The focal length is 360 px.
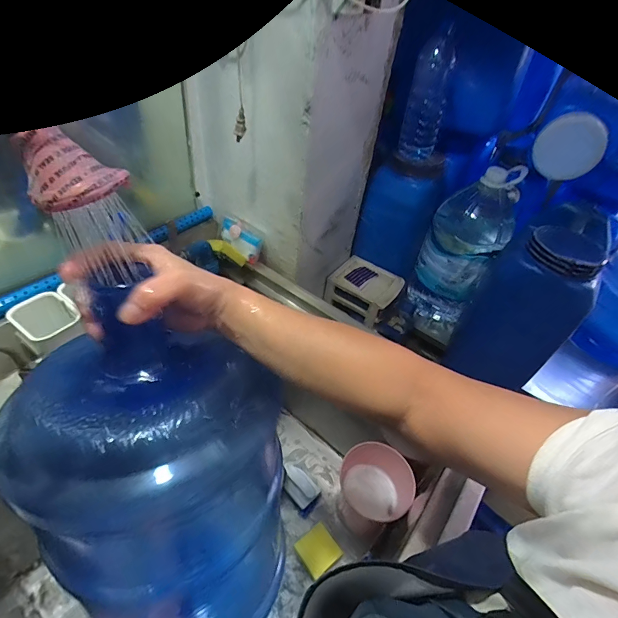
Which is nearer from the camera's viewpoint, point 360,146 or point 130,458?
point 130,458

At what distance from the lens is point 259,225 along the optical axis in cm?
75.5

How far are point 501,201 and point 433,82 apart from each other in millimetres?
290

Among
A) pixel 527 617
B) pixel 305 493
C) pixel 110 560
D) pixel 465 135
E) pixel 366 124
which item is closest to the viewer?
pixel 527 617

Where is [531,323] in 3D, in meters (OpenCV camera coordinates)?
(0.457, 0.030, 0.745)

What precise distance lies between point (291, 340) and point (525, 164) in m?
0.760

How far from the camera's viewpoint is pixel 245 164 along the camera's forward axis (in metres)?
0.690

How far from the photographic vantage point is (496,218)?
2.777 feet

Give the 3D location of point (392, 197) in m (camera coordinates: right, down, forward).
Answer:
(0.203, -0.272, 0.883)

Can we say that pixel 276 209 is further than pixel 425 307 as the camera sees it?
No

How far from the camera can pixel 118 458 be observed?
0.890 feet

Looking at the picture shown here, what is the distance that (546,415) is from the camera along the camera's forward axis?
264 mm

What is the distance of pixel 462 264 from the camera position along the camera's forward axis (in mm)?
873

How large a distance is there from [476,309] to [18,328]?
0.854 m

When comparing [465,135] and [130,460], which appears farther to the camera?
[465,135]

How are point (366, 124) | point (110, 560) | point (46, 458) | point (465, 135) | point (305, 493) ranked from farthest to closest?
point (465, 135)
point (305, 493)
point (366, 124)
point (110, 560)
point (46, 458)

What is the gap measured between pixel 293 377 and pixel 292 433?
0.650m

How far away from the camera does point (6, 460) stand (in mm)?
280

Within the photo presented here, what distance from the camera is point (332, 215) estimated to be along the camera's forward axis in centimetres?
77.7

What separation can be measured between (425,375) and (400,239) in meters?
0.688

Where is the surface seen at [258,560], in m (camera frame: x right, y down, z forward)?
(-0.070, 0.345, 0.497)

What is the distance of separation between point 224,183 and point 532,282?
24.36 inches

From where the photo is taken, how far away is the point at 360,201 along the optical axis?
839 mm
